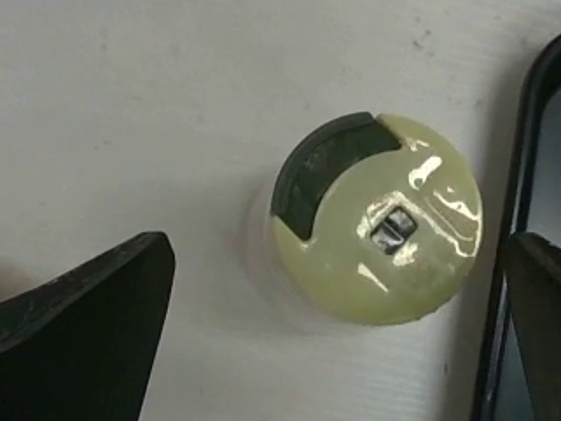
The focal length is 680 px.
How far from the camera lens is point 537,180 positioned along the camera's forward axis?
0.256 m

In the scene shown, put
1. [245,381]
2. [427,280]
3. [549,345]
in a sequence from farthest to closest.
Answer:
1. [245,381]
2. [427,280]
3. [549,345]

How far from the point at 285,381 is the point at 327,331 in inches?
0.91

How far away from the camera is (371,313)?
145mm

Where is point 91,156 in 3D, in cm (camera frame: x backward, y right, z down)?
(-25.4, -6.7, -2.0)

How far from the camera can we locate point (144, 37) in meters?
0.259

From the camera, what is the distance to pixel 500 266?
0.769 feet

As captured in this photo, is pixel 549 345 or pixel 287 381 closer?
pixel 549 345

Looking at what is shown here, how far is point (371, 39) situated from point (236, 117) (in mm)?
61

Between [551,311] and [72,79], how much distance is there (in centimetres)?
20.1

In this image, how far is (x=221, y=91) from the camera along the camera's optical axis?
0.258 m

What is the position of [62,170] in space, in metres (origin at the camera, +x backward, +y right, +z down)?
(-0.253, -0.077, -0.015)

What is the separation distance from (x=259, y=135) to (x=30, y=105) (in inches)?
3.26

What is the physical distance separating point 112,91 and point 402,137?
0.470ft

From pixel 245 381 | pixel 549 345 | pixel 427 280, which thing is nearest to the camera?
pixel 549 345

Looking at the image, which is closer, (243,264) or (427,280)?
(427,280)

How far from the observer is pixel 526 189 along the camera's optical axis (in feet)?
0.794

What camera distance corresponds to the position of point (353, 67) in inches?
10.24

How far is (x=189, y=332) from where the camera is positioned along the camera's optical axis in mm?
248

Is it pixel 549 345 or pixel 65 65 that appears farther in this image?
pixel 65 65

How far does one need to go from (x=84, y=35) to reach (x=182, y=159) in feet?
0.195

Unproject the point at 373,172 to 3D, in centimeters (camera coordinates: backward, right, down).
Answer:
(-14.7, 2.0, -0.8)

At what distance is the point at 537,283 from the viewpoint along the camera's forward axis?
0.387ft
